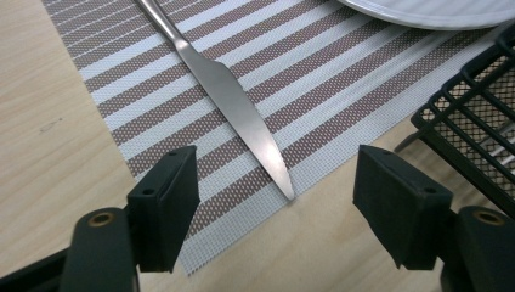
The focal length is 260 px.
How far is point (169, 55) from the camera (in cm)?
18.0
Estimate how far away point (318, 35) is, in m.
0.188
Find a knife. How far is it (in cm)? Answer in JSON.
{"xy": [235, 104], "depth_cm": 15.9}
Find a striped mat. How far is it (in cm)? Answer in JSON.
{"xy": [339, 91], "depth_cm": 16.8}
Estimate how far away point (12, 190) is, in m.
0.142
